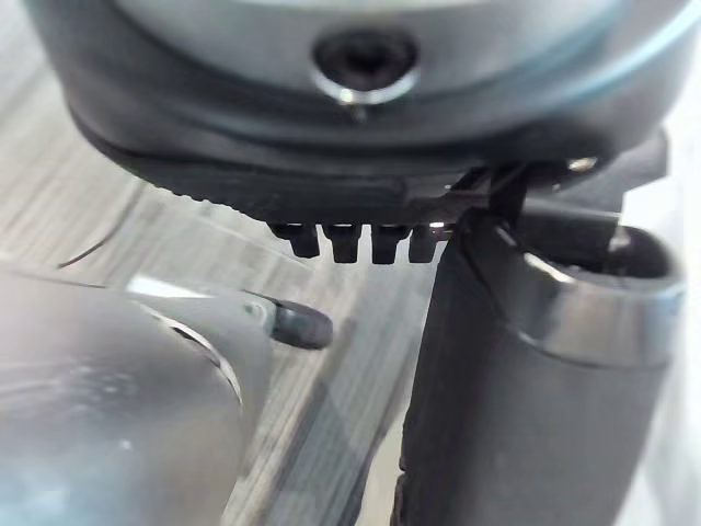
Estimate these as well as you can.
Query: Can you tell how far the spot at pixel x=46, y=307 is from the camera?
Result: approximately 120 mm
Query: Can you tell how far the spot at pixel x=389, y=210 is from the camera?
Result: approximately 76 mm
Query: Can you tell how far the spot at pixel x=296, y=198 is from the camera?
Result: approximately 71 mm
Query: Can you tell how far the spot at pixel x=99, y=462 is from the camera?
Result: approximately 87 mm
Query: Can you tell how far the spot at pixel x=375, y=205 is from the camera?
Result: approximately 73 mm
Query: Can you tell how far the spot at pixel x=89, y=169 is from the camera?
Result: approximately 545 mm
